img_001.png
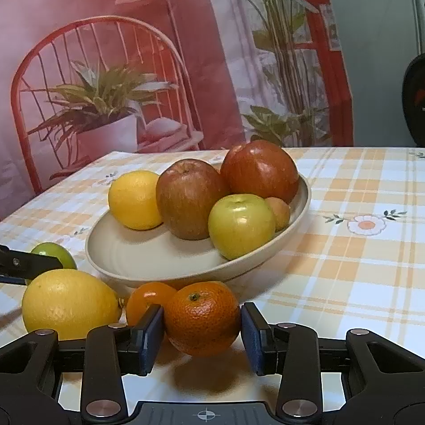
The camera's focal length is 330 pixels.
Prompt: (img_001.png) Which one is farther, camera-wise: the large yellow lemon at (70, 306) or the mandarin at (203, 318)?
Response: the large yellow lemon

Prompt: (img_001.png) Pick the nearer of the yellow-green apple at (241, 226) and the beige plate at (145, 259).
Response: the yellow-green apple

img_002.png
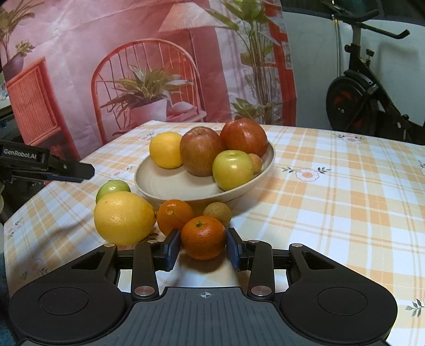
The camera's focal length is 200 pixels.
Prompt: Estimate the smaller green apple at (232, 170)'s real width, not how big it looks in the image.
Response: roughly 4.6 centimetres

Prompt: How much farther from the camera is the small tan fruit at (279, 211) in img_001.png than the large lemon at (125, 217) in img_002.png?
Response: 7.0 centimetres

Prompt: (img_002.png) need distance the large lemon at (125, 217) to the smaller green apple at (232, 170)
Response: roughly 11.7 centimetres

